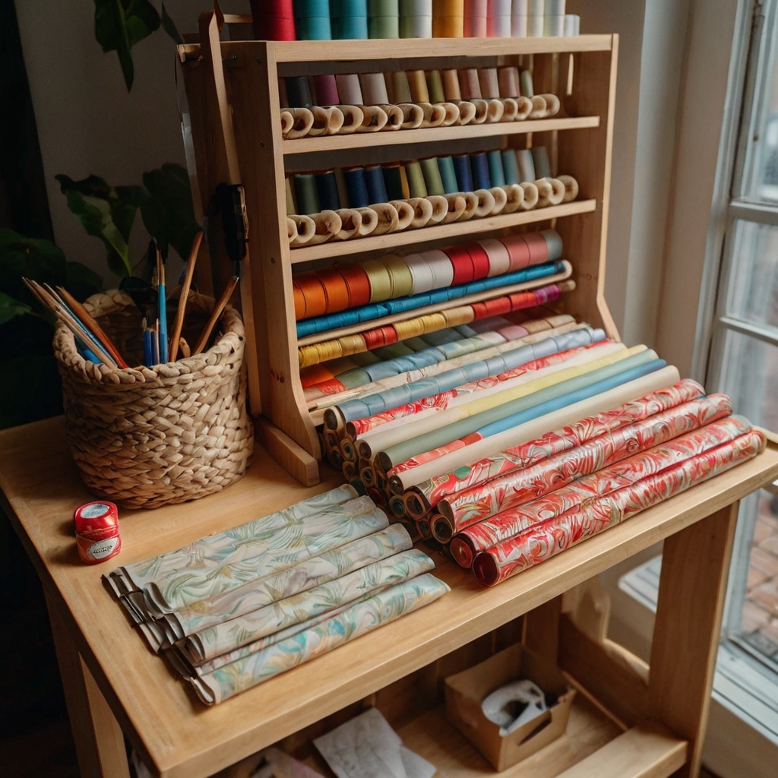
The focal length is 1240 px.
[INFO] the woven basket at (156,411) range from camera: 1.6 meters
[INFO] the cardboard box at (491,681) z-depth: 2.2 meters
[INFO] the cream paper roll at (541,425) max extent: 0.4 meters
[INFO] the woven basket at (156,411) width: 0.3 meters
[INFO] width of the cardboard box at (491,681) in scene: 0.2 meters
